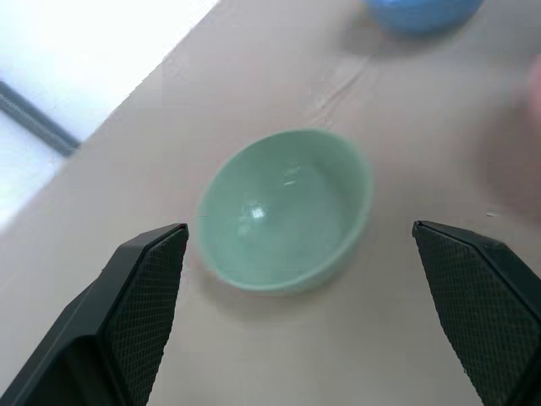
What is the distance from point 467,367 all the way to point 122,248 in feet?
0.275

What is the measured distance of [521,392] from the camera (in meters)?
0.062

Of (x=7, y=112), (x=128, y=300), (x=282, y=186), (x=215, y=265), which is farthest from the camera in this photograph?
(x=7, y=112)

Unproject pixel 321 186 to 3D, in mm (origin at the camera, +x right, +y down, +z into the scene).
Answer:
(44, -15, 289)

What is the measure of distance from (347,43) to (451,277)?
385mm

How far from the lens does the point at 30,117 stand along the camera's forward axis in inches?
26.47

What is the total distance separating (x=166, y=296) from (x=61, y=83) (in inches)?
30.61

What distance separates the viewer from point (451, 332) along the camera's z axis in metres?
0.082

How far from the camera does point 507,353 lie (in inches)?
2.51

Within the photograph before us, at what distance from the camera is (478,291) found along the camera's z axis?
0.236 ft

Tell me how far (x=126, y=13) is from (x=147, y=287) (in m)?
0.816

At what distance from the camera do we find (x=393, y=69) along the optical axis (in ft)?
1.120

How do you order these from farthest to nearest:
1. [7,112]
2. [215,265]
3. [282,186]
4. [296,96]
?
[7,112] > [296,96] > [282,186] > [215,265]

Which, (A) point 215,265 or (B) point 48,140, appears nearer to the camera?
(A) point 215,265

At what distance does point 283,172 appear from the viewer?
0.997 feet

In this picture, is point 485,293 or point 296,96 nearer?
point 485,293

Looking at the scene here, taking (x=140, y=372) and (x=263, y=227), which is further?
(x=263, y=227)

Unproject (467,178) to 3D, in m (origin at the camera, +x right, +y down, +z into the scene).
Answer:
(0.144, -0.019, 0.243)

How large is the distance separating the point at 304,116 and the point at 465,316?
0.311 meters

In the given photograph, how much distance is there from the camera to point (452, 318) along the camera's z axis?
0.082m

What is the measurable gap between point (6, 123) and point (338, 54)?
0.651 meters

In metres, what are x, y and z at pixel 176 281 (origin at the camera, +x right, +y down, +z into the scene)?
(-0.026, 0.021, 0.091)

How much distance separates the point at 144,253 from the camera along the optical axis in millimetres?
75
